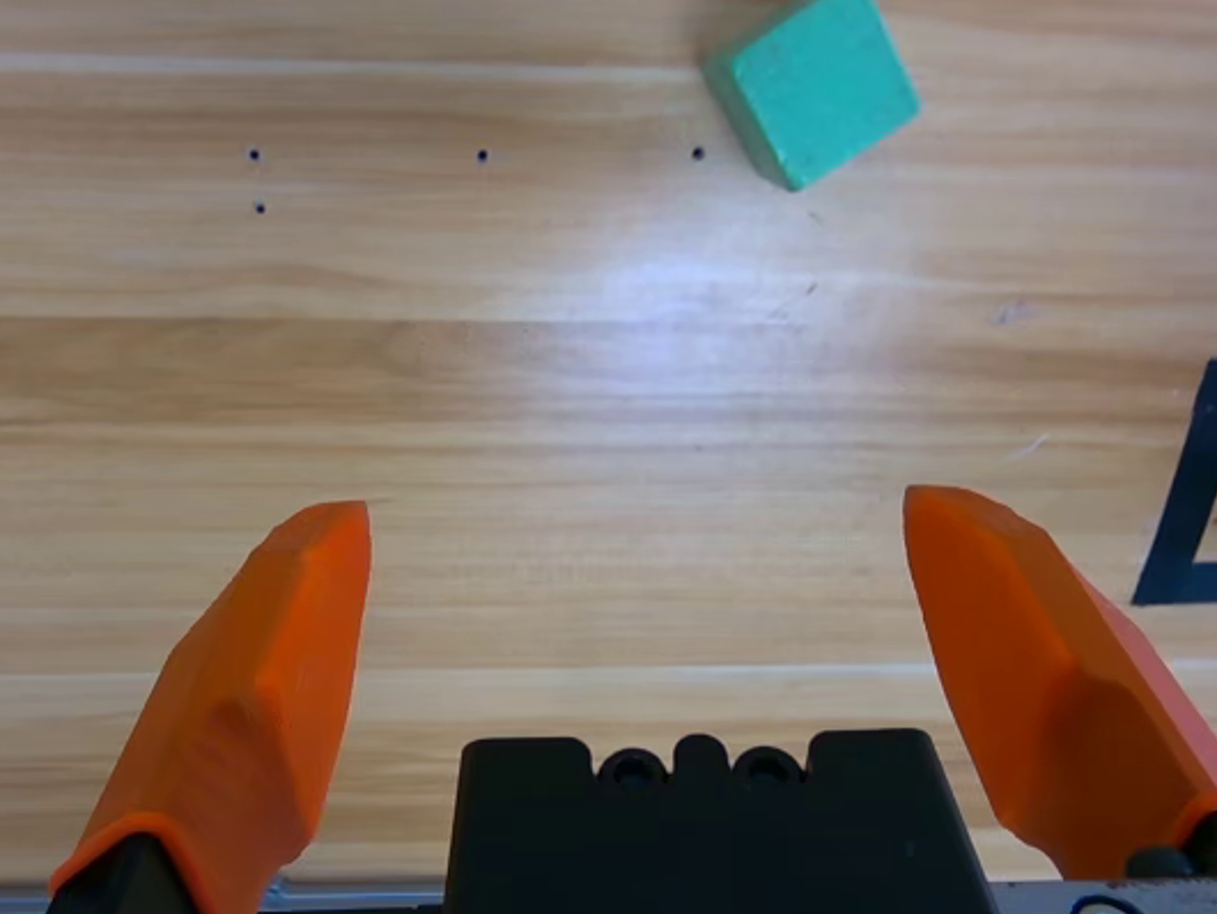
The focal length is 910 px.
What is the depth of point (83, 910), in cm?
7.2
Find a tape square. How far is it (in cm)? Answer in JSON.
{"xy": [1211, 483], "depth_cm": 34.0}
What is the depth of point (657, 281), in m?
0.297
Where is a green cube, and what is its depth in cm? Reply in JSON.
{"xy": [814, 81], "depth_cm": 23.6}
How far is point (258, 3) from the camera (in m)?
0.258
